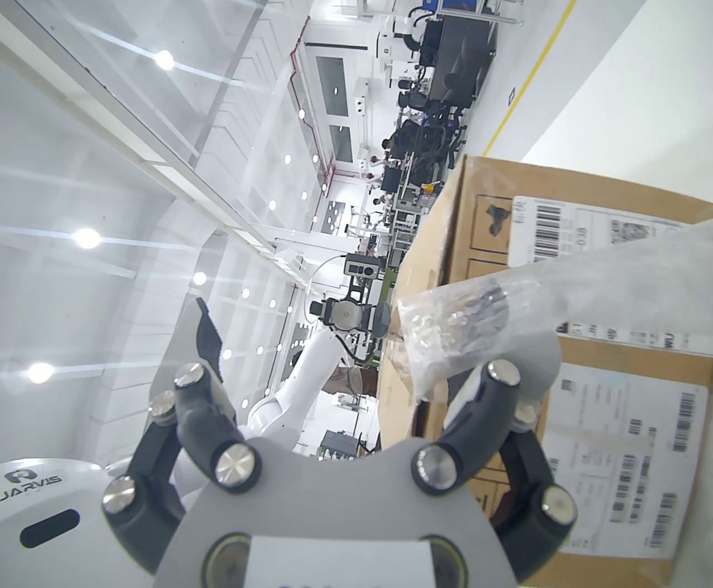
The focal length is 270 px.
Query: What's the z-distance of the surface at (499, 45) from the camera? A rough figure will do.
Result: 2698 mm.
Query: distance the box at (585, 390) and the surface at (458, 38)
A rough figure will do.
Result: 4415 mm.
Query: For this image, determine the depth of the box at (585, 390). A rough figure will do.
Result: 126 mm.
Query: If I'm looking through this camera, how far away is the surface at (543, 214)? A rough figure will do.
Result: 139 mm.
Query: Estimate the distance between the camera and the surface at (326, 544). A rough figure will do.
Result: 46 mm.
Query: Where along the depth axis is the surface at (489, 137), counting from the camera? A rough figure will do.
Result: 2610 mm.
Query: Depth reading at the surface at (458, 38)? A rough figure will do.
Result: 3016 mm.
